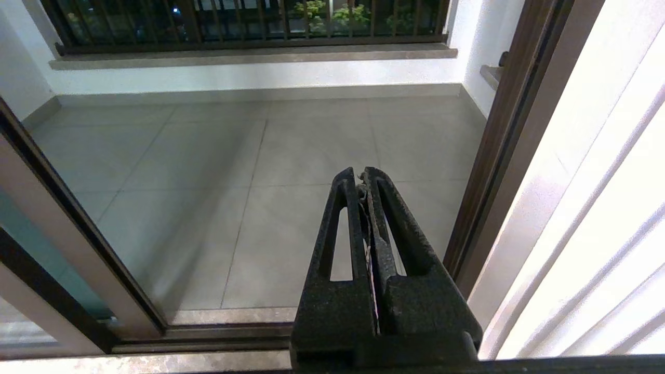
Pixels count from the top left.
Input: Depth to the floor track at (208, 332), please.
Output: approximately 97.7 cm
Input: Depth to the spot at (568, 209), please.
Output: approximately 43.5 cm
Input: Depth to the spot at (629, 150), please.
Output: approximately 34.4 cm
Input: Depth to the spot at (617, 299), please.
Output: approximately 40.1 cm
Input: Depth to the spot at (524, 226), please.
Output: approximately 52.4 cm
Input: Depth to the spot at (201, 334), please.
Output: approximately 97.9 cm
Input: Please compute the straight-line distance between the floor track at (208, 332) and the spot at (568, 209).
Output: approximately 95.5 cm
